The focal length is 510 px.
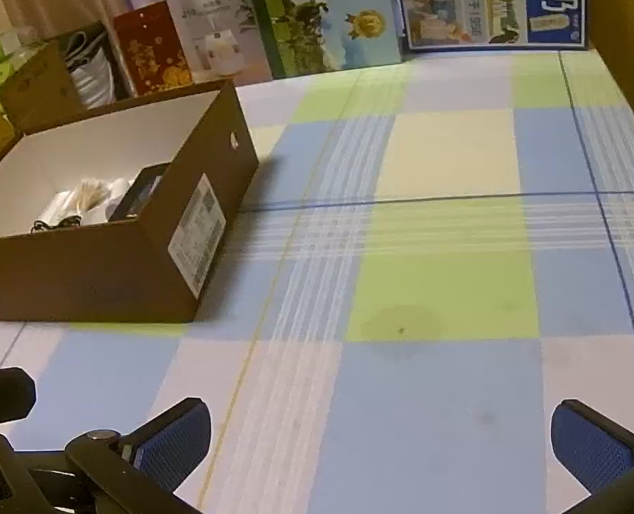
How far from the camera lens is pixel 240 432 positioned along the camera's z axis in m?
0.359

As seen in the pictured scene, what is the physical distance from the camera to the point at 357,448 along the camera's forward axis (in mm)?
328

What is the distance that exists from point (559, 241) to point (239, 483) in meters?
0.326

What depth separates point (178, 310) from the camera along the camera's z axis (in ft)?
1.464

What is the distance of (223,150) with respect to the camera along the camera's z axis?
526mm

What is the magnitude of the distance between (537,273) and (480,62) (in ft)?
1.409

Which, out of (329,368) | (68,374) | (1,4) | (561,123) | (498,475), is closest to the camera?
(498,475)

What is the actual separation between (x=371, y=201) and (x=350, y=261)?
0.085 metres

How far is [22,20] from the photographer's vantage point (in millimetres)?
1748

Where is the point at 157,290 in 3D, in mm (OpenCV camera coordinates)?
(-137, 27, 432)

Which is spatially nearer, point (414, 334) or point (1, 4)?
point (414, 334)

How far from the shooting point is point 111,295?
1.471ft

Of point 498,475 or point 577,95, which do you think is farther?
point 577,95

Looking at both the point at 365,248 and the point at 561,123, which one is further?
the point at 561,123

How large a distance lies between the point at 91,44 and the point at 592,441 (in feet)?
6.089

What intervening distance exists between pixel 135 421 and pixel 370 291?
220mm

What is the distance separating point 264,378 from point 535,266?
23.8 centimetres

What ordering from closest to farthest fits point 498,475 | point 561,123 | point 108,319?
point 498,475 < point 108,319 < point 561,123

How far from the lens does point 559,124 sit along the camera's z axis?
1.800 ft

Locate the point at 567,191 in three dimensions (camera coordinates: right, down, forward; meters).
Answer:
(0.240, -0.066, 0.463)

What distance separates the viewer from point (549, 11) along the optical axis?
2.131ft

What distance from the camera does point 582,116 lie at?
0.551 m

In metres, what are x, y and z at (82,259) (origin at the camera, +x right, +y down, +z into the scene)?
(-0.203, 0.001, 0.420)
